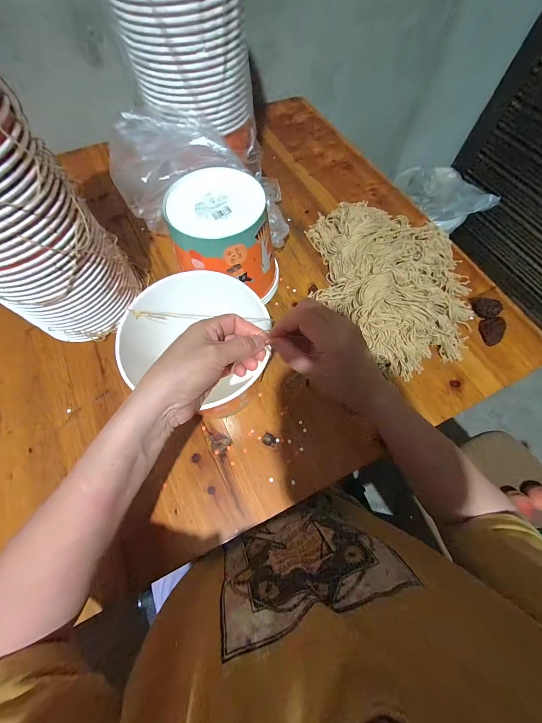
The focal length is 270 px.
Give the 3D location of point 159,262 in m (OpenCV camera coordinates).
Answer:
(-0.204, -0.181, 0.492)

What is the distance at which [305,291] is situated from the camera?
467mm

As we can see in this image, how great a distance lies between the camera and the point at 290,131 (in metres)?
0.635

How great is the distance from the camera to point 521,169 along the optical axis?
100.4cm

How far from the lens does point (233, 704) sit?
0.537 ft

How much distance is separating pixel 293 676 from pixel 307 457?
0.213m

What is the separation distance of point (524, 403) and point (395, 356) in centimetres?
109.8

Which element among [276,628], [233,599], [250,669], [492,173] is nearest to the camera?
[250,669]

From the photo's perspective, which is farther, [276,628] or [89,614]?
[89,614]

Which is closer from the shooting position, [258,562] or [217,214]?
[258,562]

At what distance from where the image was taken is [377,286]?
0.388 metres

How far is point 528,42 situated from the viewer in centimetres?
88.9

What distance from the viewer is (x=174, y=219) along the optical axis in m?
0.337

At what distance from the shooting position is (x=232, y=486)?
1.164ft

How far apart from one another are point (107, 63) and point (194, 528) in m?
0.861

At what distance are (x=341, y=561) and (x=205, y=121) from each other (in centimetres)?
57.2

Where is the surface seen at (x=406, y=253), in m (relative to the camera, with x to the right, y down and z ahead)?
(0.219, -0.175, 0.435)

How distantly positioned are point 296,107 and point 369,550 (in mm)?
923

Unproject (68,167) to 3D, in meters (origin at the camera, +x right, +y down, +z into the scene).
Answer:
(-0.421, -0.402, 0.557)

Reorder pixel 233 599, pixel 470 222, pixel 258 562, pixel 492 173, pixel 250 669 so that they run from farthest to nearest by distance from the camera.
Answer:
pixel 470 222, pixel 492 173, pixel 258 562, pixel 233 599, pixel 250 669

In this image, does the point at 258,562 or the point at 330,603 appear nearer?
the point at 330,603

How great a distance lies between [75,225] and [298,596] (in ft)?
1.444

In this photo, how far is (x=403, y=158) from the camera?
3.671 feet
